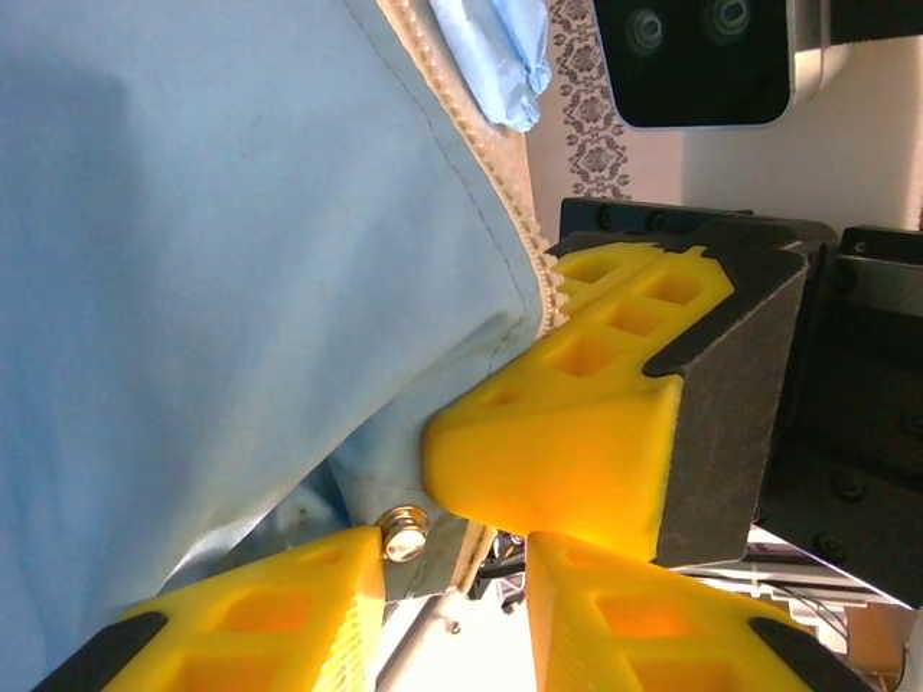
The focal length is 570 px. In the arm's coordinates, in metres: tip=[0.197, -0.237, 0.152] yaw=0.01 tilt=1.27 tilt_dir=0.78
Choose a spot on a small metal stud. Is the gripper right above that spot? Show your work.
Small metal stud: pixel (404, 531)
Going straight down, the gripper lands at: (430, 556)
Offset right in the picture ≈ -0.008 m
Offset up in the picture ≈ 0.005 m
Picture right, in the arm's axes = (cos(yaw), sin(yaw)) = (cos(0.01), sin(0.01)) = (1.000, 0.010)
Picture up, in the arm's axes = (-sin(yaw), cos(yaw)) = (-0.010, 1.000)
Move = offset right · picture right + offset up · picture up = -0.008 · (1.000, 0.010) + 0.005 · (-0.010, 1.000) = (-0.008, 0.005) m
New position = tip + move = (0.197, -0.237) + (-0.008, 0.005) = (0.189, -0.232) m
Length of the move = √((-0.008)² + 0.005²) = 0.009 m
Lined up (within 0.02 m)? 0.009 < 0.02, so yes
